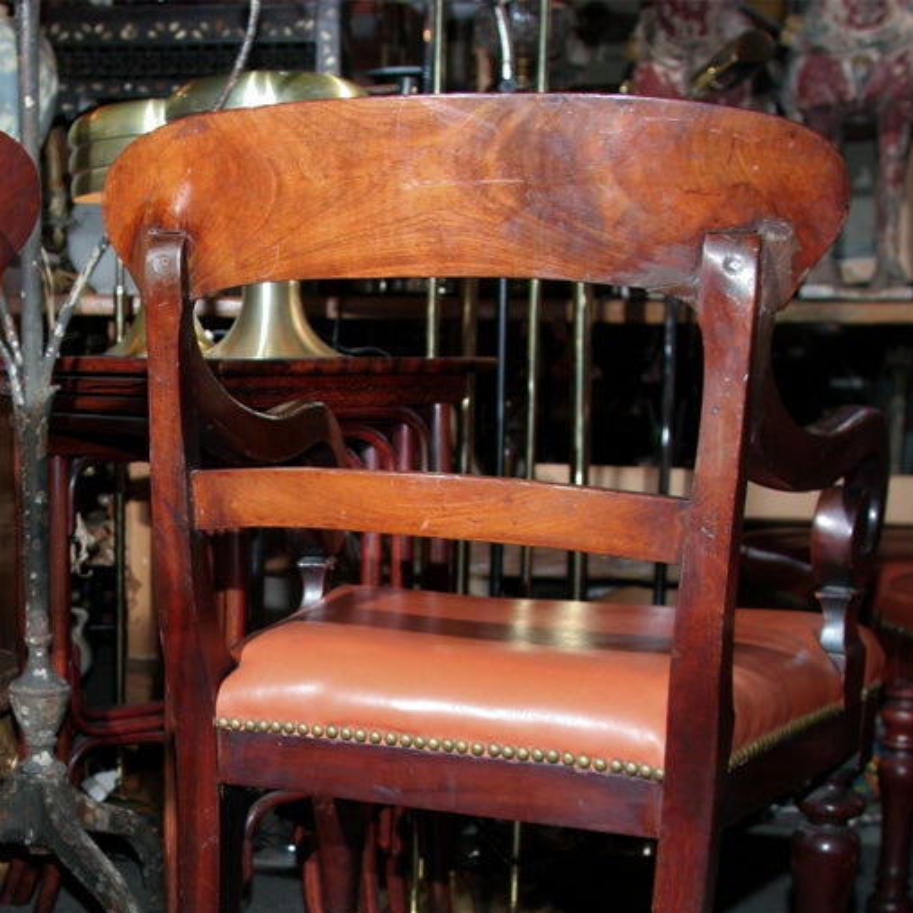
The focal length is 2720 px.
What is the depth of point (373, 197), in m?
1.963
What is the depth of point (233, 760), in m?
2.150
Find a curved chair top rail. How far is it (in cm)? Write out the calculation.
Location: (476, 191)
Edge pixels: (108, 191), (843, 186)
Span in the image = sqrt((843 - 108)^2 + (191 - 186)^2) = 735 px
Actual span: about 52.2 cm
Depth = focal length * actual span / span in the image = 2720 * 52.2 / 735 = 193.2 cm
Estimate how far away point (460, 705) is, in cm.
204.3
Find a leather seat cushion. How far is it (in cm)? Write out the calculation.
Location: (514, 674)
Edge pixels: (233, 674), (876, 679)
Span in the image = sqrt((876 - 233)^2 + (679 - 674)^2) = 643 px
Actual span: about 49.7 cm
Depth = focal length * actual span / span in the image = 2720 * 49.7 / 643 = 210.2 cm
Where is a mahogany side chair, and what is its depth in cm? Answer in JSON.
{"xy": [463, 654], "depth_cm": 208.5}
